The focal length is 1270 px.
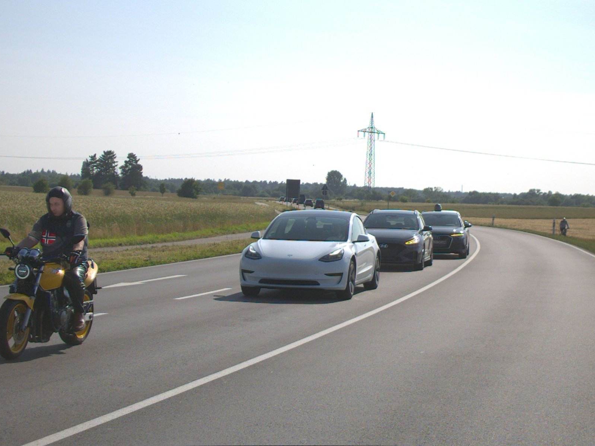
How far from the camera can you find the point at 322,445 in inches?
321

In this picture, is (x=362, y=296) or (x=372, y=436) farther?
(x=362, y=296)

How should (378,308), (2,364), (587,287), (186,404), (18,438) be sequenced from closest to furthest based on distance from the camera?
(18,438)
(186,404)
(2,364)
(378,308)
(587,287)

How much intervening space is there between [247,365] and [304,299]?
840cm

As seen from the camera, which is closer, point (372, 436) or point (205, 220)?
point (372, 436)

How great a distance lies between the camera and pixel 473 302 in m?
20.7

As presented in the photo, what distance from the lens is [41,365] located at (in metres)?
11.7

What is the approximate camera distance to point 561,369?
1240cm

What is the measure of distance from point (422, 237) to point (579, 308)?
10.9m

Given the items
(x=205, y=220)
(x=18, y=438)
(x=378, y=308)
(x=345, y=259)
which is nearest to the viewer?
(x=18, y=438)

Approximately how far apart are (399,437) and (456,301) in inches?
489

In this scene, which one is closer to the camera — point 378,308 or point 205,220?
point 378,308

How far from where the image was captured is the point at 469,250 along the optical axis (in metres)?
39.3

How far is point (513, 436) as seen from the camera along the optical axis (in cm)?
869

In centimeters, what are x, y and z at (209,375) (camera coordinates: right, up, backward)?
(-78, -134, -1129)

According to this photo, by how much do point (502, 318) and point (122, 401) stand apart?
9329 millimetres

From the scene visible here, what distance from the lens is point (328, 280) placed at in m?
20.5

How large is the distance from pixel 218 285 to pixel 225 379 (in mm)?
12354

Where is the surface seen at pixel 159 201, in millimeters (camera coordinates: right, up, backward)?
(-7416, 1138, -68307)

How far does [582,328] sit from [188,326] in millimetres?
5279

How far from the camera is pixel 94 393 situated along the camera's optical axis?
10.0 meters

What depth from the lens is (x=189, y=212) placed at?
211 feet

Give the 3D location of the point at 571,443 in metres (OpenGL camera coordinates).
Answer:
(1.84, -1.47, -8.58)
